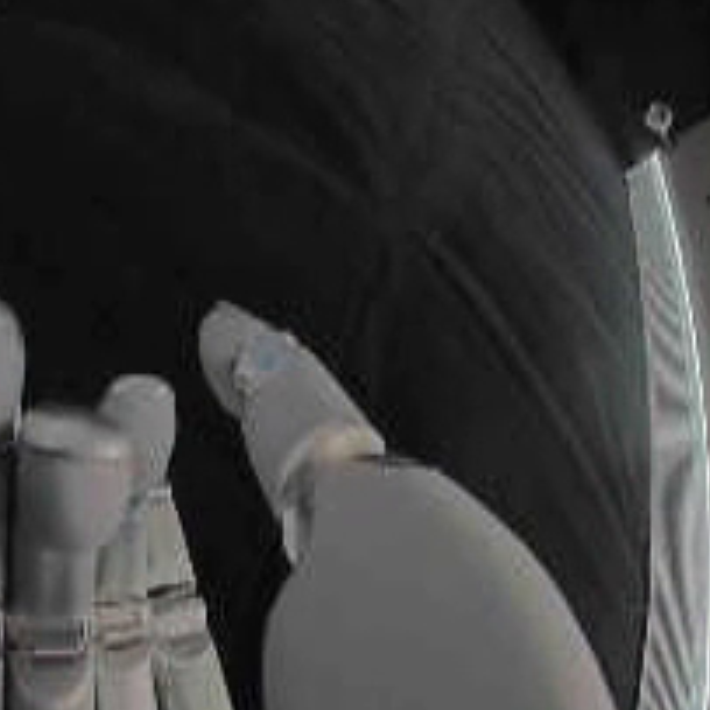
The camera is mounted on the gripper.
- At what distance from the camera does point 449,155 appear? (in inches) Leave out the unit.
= 48.9
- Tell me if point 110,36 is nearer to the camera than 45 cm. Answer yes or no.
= no
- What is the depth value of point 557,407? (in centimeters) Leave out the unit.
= 128.7
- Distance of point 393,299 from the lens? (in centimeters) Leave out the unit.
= 94.8
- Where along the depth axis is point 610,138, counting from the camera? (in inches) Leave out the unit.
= 100.6
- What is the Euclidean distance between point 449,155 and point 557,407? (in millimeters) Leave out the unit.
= 603
